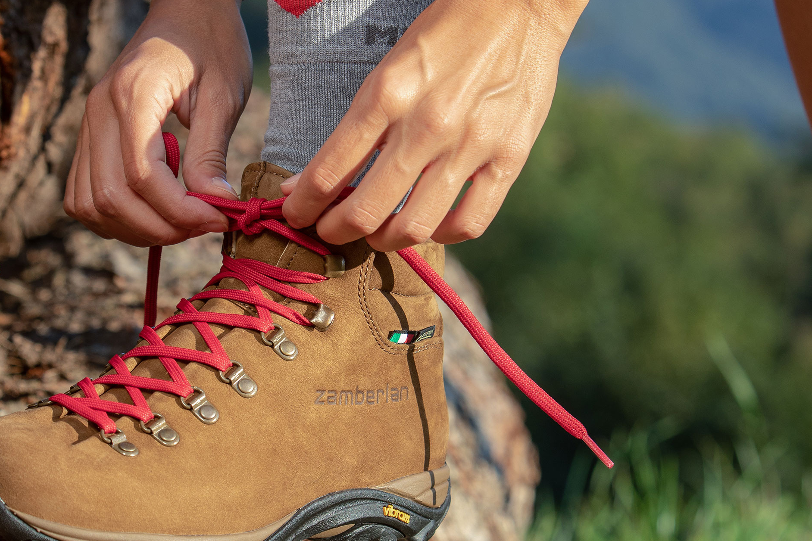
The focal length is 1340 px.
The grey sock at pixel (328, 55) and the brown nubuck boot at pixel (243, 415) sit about 21.1 cm from each other.
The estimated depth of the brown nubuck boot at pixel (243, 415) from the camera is 75.1 cm.
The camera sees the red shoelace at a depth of 76.7 cm.
